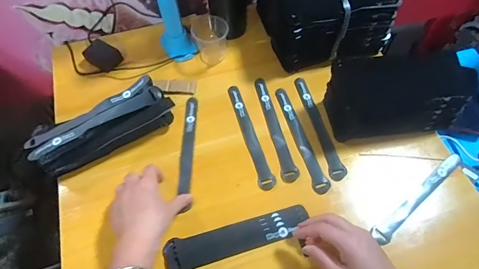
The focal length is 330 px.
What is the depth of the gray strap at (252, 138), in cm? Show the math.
Opposite edges: (235, 86), (269, 190)
Actual span ≈ 17.7 cm
Span in pixels = √((269 − 235)² + (190 − 86)²) = 109 px
Distance from the camera = focal length × actual span / span in pixels = 330 × 17.7 / 109 = 53.6 cm
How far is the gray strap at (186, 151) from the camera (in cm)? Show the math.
Opposite edges: (192, 97), (183, 194)
Actual span ≈ 15.8 cm
Span in pixels = √((192 − 183)² + (194 − 97)²) = 97 px
Distance from the camera = focal length × actual span / span in pixels = 330 × 15.8 / 97 = 53.8 cm
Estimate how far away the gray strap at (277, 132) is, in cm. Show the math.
Opposite edges: (255, 81), (293, 181)
Actual span ≈ 17.4 cm
Span in pixels = √((293 − 255)² + (181 − 81)²) = 107 px
Distance from the camera = focal length × actual span / span in pixels = 330 × 17.4 / 107 = 53.7 cm
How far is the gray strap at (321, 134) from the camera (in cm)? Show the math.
Opposite edges: (295, 79), (341, 180)
Actual span ≈ 18.1 cm
Span in pixels = √((341 − 295)² + (180 − 79)²) = 111 px
Distance from the camera = focal length × actual span / span in pixels = 330 × 18.1 / 111 = 53.8 cm
